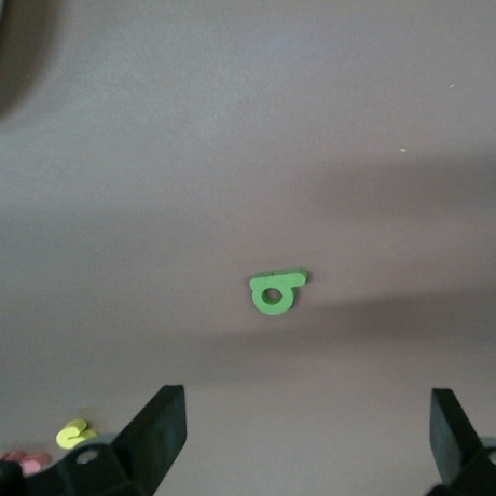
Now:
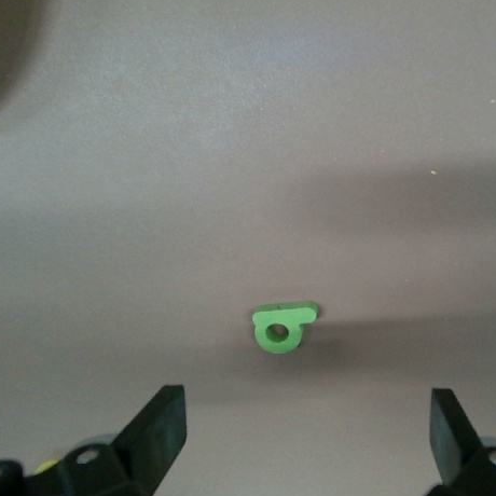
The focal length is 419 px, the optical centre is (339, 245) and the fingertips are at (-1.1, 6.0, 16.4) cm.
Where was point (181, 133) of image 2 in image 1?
[181, 122]
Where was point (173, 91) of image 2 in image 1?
[172, 85]
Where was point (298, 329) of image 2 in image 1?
[290, 292]
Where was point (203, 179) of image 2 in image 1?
[202, 162]
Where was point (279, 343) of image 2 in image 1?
[274, 305]
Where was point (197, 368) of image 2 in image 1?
[200, 335]
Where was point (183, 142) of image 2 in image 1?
[184, 130]
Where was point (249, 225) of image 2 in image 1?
[244, 202]
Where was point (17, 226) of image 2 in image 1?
[38, 210]
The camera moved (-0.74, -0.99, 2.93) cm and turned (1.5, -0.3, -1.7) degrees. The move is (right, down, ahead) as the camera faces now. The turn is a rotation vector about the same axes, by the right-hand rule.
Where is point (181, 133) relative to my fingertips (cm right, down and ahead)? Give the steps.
Same point in image 1: (181, 122)
Lens distortion: small
Without the rotation = (181, 122) rotated by (-1.5, 0.3, 1.7) degrees = (188, 130)
Disparity in x = 188 - 181 = 7 px, too small to triangulate
Depth by eye: about 19.6 cm
Right of the camera = (x - centre x) * depth / focal length = (181 - 339) * 19.6 / 419 = -7.4 cm
Down from the camera = (y - centre y) * depth / focal length = (133 - 245) * 19.6 / 419 = -5.2 cm
Offset = (right, down, depth) - fingertips = (-7.4, -5.2, 19.6) - (-1.1, 6.0, 16.4) = (-6.3, -11.2, 3.2) cm
Between the fingers? no
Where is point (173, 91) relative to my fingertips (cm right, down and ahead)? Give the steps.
Same point in image 1: (172, 85)
Lens distortion: small
Without the rotation = (172, 85) rotated by (-1.5, 0.3, 1.7) degrees = (181, 93)
Disparity in x = 181 - 173 = 8 px, too small to triangulate
Depth by eye: about 19.1 cm
Right of the camera = (x - centre x) * depth / focal length = (173 - 339) * 19.1 / 419 = -7.6 cm
Down from the camera = (y - centre y) * depth / focal length = (91 - 245) * 19.1 / 419 = -7.0 cm
Offset = (right, down, depth) - fingertips = (-7.6, -7.0, 19.1) - (-1.1, 6.0, 16.4) = (-6.5, -13.0, 2.7) cm
Between the fingers? no
